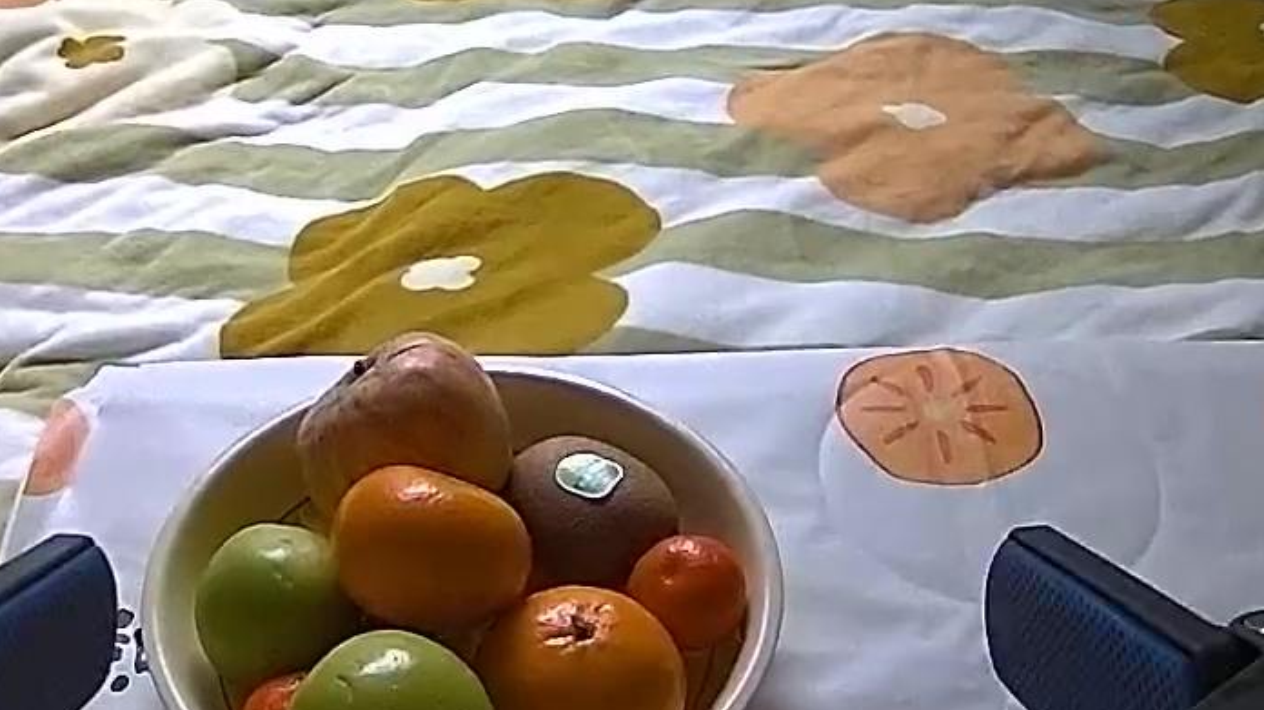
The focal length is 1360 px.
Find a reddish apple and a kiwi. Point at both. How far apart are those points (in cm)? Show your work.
Reddish apple: at (405, 414), depth ~ 41.2 cm
Kiwi: at (592, 509), depth ~ 42.1 cm
Gap in the image plane ~ 6.5 cm
Depth gap = 42.1 - 41.2 = 0.9 cm
Total distance = sqrt(gap in the image plane**2 + depth gap**2) = sqrt(6.5**2 + 0.9**2) = 6.6 cm
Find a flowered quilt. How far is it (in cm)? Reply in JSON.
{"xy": [502, 142], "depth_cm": 102.7}
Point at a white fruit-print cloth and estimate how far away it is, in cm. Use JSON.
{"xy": [1155, 487], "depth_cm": 47.2}
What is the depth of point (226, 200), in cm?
99.6
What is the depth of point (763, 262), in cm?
88.7
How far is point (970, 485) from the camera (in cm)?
47.9
